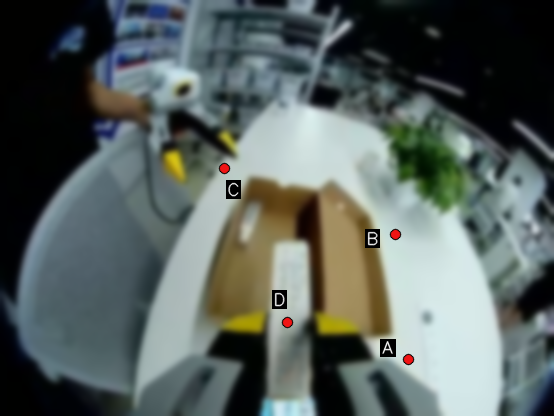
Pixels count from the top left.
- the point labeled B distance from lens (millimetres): 493
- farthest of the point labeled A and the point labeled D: point labeled A
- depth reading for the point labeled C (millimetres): 565
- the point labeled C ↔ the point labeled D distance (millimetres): 527
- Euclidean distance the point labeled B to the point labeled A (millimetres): 369
